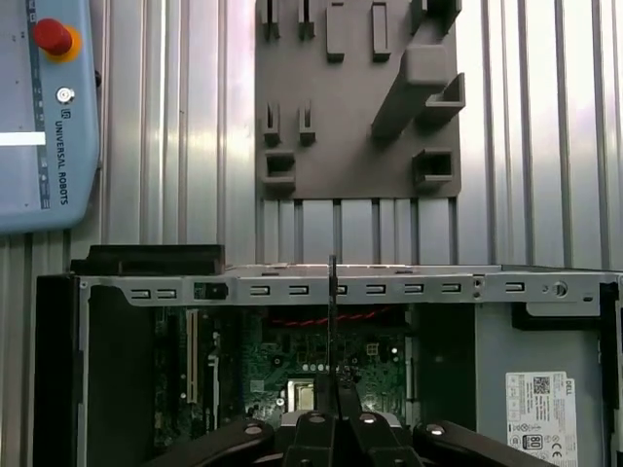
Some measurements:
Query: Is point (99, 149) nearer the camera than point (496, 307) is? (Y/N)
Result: N
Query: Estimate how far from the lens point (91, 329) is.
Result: around 9.0 inches
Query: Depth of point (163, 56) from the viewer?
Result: around 15.7 inches
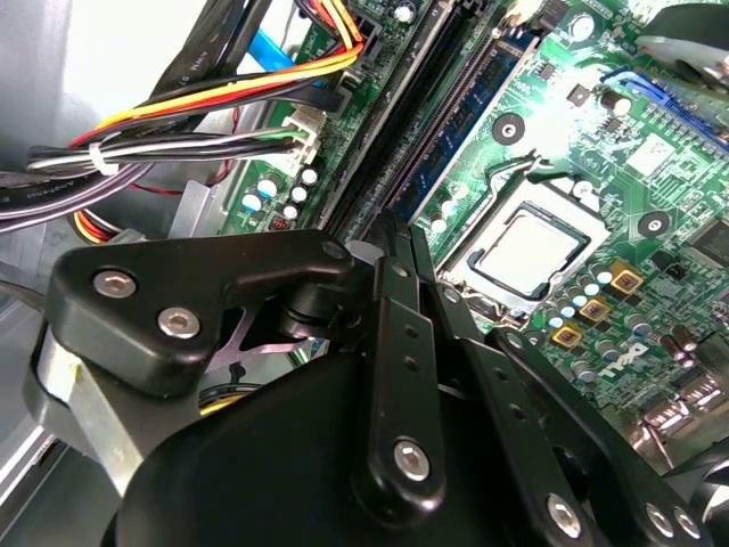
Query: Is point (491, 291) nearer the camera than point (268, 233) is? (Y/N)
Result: N
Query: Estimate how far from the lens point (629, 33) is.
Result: around 5.8 inches
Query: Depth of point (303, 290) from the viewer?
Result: around 4.4 inches
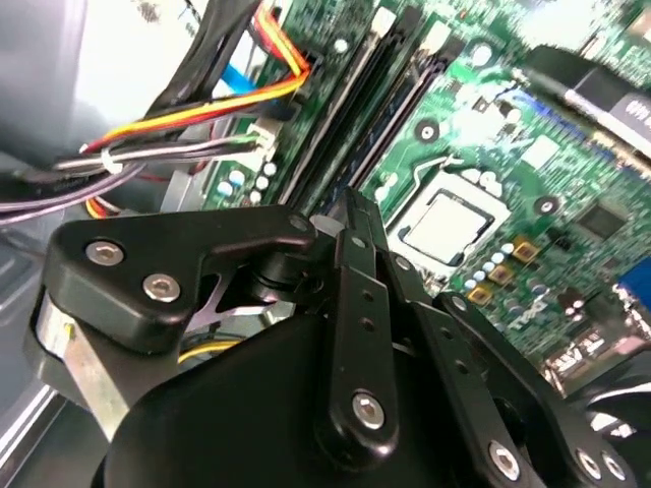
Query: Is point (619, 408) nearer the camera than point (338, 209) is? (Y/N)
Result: N
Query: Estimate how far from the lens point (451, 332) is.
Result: around 3.8 inches
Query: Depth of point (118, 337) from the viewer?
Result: around 2.8 inches
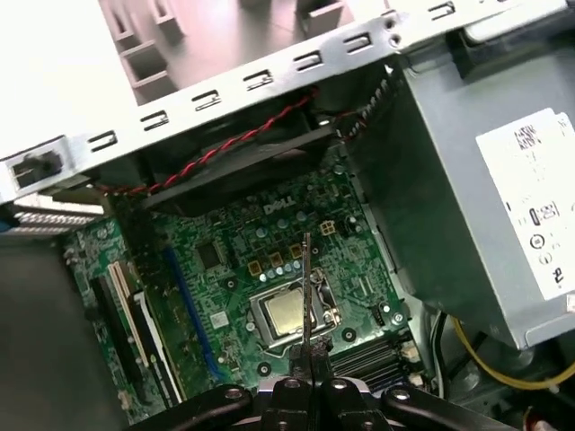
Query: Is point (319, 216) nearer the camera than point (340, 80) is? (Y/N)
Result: N
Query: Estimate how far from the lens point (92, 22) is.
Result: around 12.5 inches
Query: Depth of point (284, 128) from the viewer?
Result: around 6.1 inches
